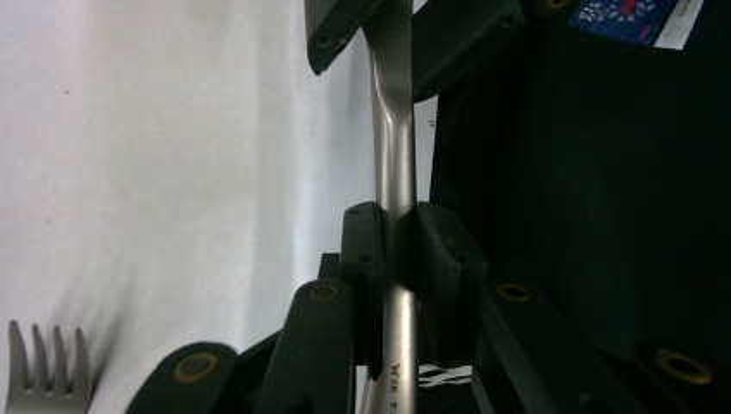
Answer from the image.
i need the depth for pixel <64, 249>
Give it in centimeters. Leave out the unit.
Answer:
13.0
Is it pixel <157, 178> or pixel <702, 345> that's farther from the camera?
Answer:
pixel <702, 345>
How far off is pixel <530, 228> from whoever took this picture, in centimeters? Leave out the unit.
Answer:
21.1
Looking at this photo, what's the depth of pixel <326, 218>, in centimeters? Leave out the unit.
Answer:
15.6
